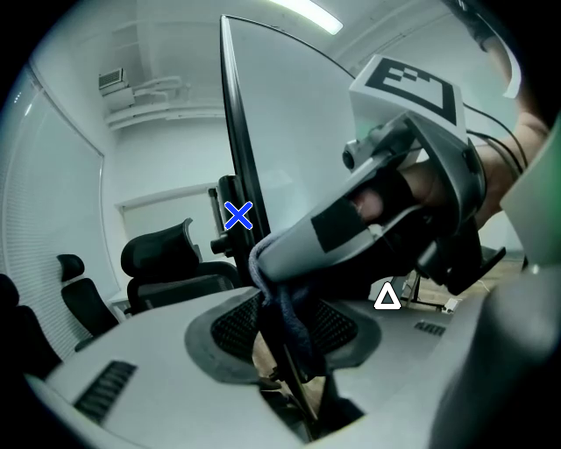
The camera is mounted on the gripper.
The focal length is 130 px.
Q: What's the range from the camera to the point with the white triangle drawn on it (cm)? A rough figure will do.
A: 30 cm
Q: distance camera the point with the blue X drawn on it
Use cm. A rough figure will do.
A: 11 cm
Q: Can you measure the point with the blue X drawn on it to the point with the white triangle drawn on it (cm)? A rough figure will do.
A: 45 cm
